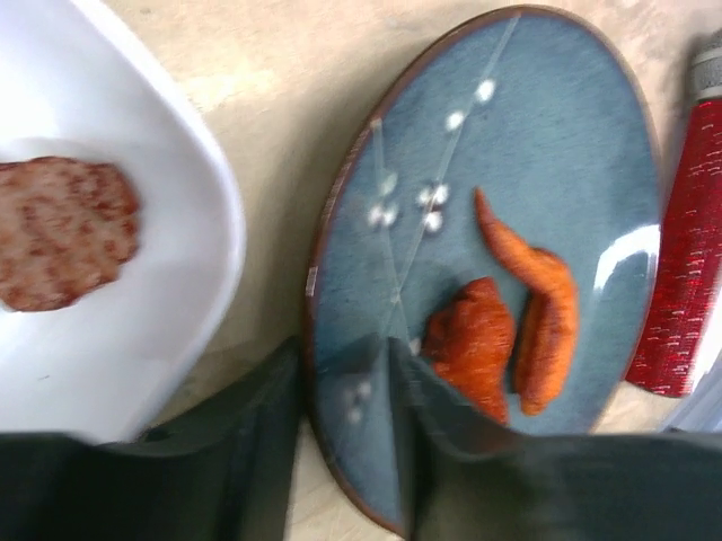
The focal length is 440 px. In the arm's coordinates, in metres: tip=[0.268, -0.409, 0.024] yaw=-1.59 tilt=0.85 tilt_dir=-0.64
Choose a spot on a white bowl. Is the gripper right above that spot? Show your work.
White bowl: at (88, 369)
Spot straight below the gripper: (344, 346)
Offset right in the picture ≈ -0.072 m
Offset up in the picture ≈ 0.013 m, after correcting for the viewing angle (in raw pixels, the point is below the landing spot)
Picture right, in the arm's axes = (cos(yaw), sin(yaw)) = (cos(-1.59), sin(-1.59)) = (-0.019, -1.000)
Picture up, in the arm's axes = (-sin(yaw), cos(yaw)) = (1.000, -0.019)
Move = offset right * picture right + offset up * picture up = -0.072 * (-0.019, -1.000) + 0.013 * (1.000, -0.019) = (0.014, 0.072) m
Target = tip + move = (0.268, -0.409) + (0.014, 0.072) = (0.282, -0.337) m
Distance to move = sqrt(0.014^2 + 0.072^2) = 0.073 m
Lined up (within 0.02 m)? 0.073 >= 0.02, so no
